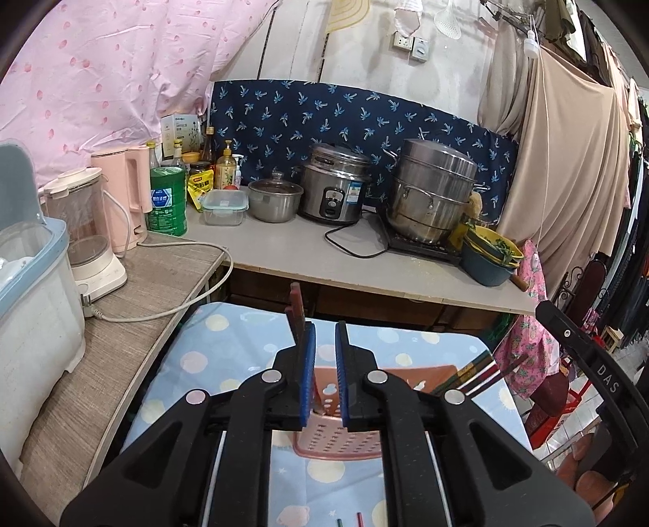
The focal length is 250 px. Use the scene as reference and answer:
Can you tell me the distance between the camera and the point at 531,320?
0.73m

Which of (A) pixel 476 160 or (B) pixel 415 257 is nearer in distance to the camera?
(B) pixel 415 257

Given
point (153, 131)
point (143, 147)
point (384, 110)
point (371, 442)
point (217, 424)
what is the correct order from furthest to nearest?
point (384, 110) → point (153, 131) → point (143, 147) → point (371, 442) → point (217, 424)

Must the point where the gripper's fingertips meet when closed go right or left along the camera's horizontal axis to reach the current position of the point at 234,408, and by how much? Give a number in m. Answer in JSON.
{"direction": "left", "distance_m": 0.027}

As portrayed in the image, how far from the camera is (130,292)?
366mm

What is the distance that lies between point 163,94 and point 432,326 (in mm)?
1289

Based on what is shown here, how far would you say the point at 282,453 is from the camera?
261mm

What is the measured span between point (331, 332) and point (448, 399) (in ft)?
1.43

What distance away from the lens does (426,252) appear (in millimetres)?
782

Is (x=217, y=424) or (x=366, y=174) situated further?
(x=366, y=174)

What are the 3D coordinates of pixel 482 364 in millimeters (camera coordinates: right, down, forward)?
(150, 97, 190)

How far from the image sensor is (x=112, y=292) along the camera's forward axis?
346 mm

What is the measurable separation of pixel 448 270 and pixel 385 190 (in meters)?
0.49

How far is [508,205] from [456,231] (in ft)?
1.26

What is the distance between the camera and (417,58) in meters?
0.81

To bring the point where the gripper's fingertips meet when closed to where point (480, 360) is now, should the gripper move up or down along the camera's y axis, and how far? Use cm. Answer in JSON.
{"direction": "down", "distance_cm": 6.0}

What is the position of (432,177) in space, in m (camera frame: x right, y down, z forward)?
(0.322, -0.257, 0.670)

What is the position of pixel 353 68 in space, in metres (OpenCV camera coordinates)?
(0.126, -0.884, 0.875)

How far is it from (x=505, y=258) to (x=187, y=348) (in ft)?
2.81

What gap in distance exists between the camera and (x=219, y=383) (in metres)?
0.34

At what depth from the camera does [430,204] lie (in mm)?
699

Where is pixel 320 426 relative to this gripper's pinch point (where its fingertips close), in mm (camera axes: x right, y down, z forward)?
(-5, 127, 78)

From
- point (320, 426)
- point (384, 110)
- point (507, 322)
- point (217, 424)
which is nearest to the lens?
point (217, 424)

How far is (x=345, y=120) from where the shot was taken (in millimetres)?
911

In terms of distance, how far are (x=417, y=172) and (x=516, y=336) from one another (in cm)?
75.4

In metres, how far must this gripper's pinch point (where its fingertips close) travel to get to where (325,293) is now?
0.58
